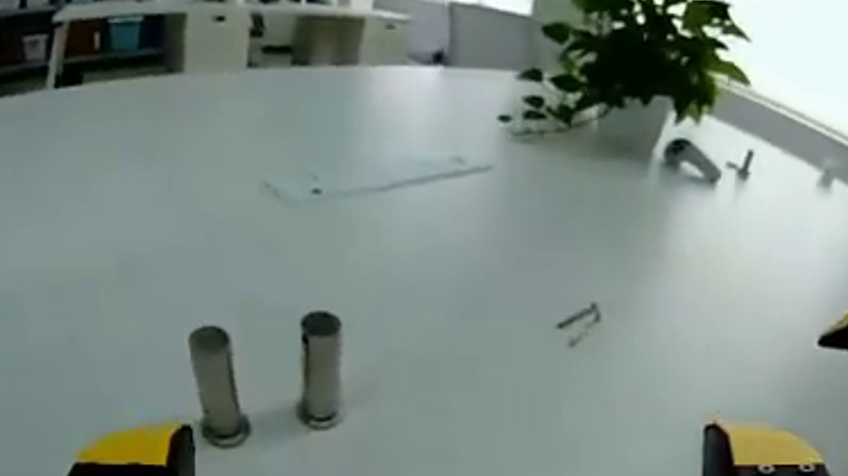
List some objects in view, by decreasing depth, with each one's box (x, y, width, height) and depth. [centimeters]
metal cylinder: [297, 311, 45, 117], 22.5 cm
metal cylinder: [188, 326, 61, 121], 20.1 cm

